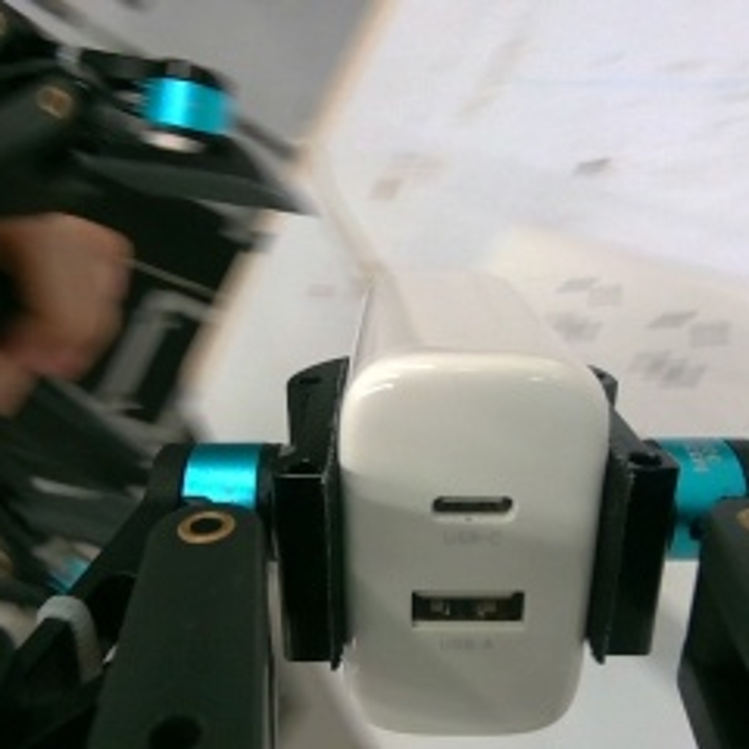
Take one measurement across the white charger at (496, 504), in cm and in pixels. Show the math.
Actual size ≈ 3.0 cm
Edge pixels: (344, 504), (597, 504)
Size in pixels = 597 - 344 = 253 px
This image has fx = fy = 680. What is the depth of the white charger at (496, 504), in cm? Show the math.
Depth = focal length * actual size / size in pixels = 680 * 3.0 / 253 = 8.1 cm
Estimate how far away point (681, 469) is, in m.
0.084
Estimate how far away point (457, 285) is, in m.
0.109
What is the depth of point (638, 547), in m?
0.079
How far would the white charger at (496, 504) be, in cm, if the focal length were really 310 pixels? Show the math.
Depth = focal length * actual size / size in pixels = 310 * 3.0 / 253 = 3.7 cm
